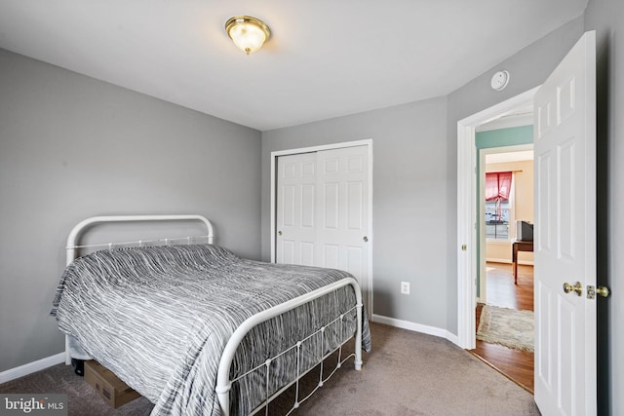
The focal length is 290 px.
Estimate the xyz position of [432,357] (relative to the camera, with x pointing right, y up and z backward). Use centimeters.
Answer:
(105, -130, -253)

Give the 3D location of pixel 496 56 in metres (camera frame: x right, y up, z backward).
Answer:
(1.39, 1.14, -2.17)

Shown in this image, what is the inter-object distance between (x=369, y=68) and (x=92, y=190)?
8.48 ft

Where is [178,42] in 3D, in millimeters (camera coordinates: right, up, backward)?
(-914, 1139, -1987)

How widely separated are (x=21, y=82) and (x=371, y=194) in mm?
3201

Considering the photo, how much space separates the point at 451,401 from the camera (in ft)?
6.33

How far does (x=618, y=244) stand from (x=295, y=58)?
2.18 meters

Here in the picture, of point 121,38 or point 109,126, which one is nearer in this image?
point 121,38

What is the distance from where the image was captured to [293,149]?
3992 millimetres

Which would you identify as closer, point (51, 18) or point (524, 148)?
point (51, 18)

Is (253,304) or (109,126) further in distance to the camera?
(109,126)

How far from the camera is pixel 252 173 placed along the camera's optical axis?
4.13 meters

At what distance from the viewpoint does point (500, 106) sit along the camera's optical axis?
2.24m

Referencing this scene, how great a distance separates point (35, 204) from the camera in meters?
2.22

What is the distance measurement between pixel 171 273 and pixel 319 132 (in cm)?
242

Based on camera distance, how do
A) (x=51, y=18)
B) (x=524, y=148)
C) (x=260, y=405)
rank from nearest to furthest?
1. (x=260, y=405)
2. (x=51, y=18)
3. (x=524, y=148)

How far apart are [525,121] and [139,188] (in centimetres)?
458

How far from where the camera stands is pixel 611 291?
1.30 m

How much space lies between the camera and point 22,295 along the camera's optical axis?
85.6 inches

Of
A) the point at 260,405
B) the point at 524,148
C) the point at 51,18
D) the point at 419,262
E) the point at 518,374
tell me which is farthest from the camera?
the point at 524,148

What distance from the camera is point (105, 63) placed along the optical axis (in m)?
2.29

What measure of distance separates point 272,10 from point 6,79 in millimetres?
2042

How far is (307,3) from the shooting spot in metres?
1.61
